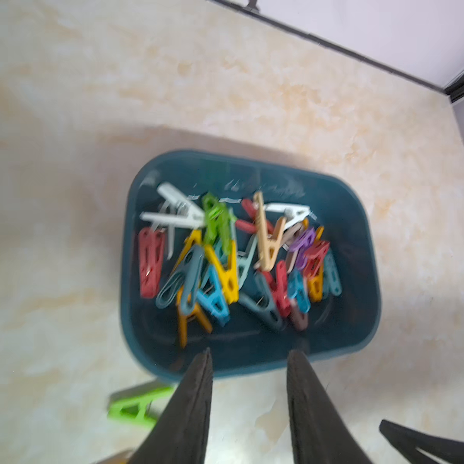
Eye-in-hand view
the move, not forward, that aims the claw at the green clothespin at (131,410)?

Slide 9.0 centimetres left and 12.8 centimetres down.

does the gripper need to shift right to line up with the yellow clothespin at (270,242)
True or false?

True

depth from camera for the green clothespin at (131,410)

Roughly 20.6 centimetres.

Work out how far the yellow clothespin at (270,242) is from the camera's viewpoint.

Depth: 27.0 centimetres.

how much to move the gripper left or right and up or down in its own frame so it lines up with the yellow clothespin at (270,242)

You'd move 2.7 centimetres right and 5.0 centimetres down.

